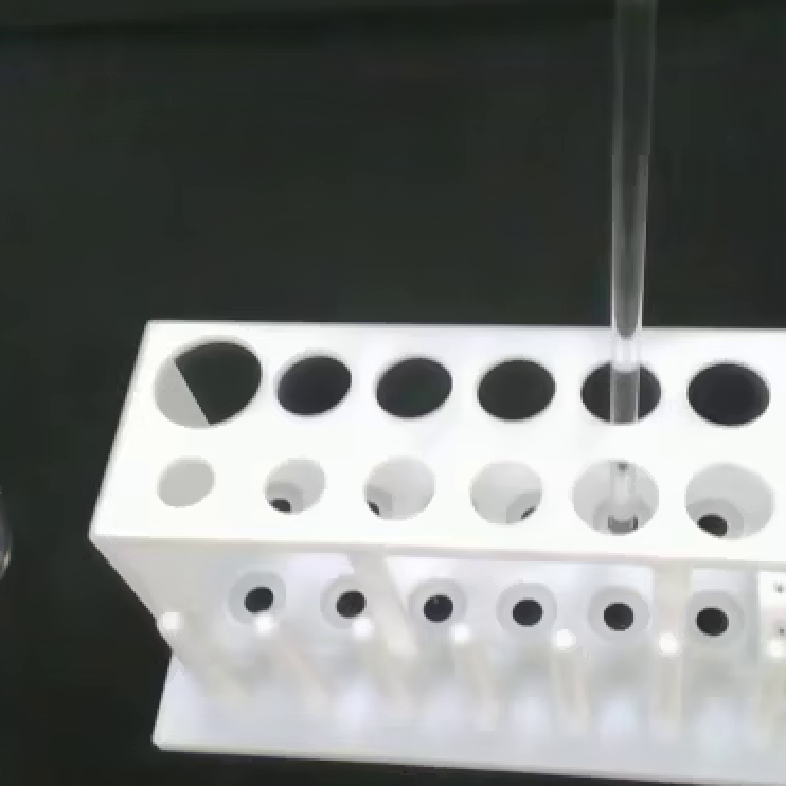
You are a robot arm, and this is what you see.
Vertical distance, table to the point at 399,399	7.3 cm
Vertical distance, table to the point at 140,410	8.7 cm
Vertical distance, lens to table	38.6 cm
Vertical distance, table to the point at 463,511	8.9 cm
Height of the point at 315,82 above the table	0.0 cm
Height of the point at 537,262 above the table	0.0 cm
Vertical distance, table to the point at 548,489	9.0 cm
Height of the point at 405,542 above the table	8.9 cm
